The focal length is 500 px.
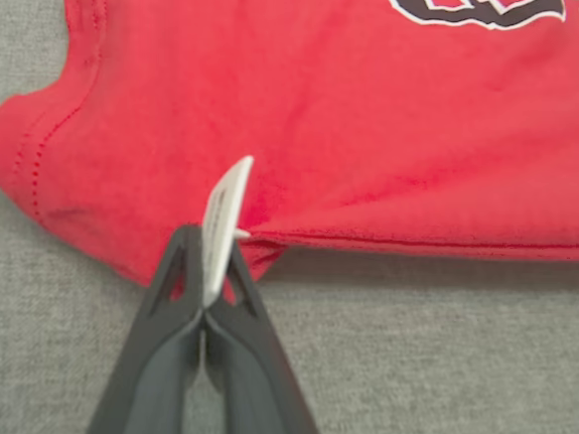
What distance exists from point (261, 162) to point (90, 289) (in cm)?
5.7

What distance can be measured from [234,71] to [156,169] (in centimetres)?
5.1

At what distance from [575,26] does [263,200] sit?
0.575ft

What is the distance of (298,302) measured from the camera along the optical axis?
0.400 feet

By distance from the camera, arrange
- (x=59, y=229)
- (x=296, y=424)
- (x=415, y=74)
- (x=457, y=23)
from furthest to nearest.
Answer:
(x=457, y=23) → (x=415, y=74) → (x=59, y=229) → (x=296, y=424)

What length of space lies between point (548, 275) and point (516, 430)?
47 mm

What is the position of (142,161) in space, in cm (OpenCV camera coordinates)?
(-3.7, -1.4, 11.9)

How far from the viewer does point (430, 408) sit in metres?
0.12

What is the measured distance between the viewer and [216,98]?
14.3 centimetres

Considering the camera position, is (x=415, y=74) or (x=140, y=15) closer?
(x=140, y=15)

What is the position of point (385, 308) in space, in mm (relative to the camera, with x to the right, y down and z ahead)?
(23, 23, 128)

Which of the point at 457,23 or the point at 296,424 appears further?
the point at 457,23

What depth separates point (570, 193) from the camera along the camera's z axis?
153 mm

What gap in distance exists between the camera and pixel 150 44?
0.472 ft

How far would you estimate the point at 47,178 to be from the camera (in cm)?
11.0

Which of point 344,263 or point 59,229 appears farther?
point 344,263

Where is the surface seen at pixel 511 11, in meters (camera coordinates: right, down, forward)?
(0.089, -0.085, 0.221)

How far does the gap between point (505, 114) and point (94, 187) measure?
5.31 inches

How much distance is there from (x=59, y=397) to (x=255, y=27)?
0.441ft

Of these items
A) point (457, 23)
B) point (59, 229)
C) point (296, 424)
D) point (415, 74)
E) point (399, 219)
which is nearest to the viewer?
point (296, 424)

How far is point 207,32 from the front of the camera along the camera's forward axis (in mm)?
158

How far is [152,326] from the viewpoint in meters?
0.07

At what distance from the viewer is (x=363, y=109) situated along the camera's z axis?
0.16 m
